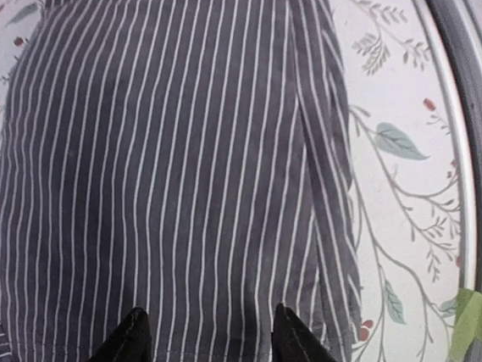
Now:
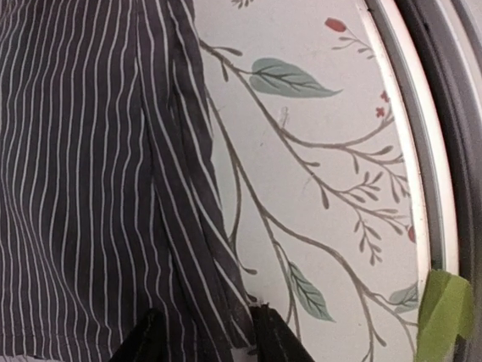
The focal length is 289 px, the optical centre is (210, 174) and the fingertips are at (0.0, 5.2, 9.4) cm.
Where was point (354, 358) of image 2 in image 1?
[412, 352]
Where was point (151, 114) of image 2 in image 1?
[316, 149]
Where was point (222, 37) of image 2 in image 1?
[356, 98]
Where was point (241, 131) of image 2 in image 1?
[366, 179]
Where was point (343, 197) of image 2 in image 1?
[423, 234]
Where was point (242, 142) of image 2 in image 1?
[366, 187]
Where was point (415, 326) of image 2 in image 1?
[452, 328]
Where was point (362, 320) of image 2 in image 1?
[422, 323]
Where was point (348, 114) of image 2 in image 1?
[432, 174]
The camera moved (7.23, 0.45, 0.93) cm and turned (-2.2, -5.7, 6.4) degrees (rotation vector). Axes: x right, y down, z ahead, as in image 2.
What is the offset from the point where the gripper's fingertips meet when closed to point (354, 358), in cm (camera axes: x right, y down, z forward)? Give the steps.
In image 1: (412, 352)
Lens distortion: too large to triangulate
Depth by eye ≈ 9.2 cm
Right of the camera ≈ 5.9 cm
Down from the camera ≈ 7.6 cm
Offset = (right, down, depth) − fingertips = (5.9, 7.6, 9.2) − (0.0, 5.2, 9.4) = (5.9, 2.4, -0.2) cm
If I closed now, would that point be between the fingertips? no
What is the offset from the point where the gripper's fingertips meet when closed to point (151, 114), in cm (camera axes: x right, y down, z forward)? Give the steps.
In image 1: (316, 149)
Lens distortion: small
With the camera's turn undone = (316, 149) rotated by (2.2, 5.7, -6.4) degrees = (346, 123)
Shift in x = 346 − 151 = 195 px
Pixels from centre = 346 − 210 = 136 px
Depth = (focal length × move right − pixels from centre × move ahead) / shift = (289 × 7.23 − 136 × 0.93) / 195 = (2089.47 − 126.48) / 195 = 1962.99 / 195 = 10.1 cm
Right of the camera = (x − centre x) × depth / focal length = (151 − 210) × 10.1 / 289 = -2.1 cm
Down from the camera = (y − centre y) × depth / focal length = (114 − 174) × 10.1 / 289 = -2.1 cm
Offset = (right, down, depth) − fingertips = (-2.1, -2.1, 10.1) − (0.0, 5.2, 9.4) = (-2.1, -7.3, 0.7) cm
If I closed now, would that point be between the fingertips? no
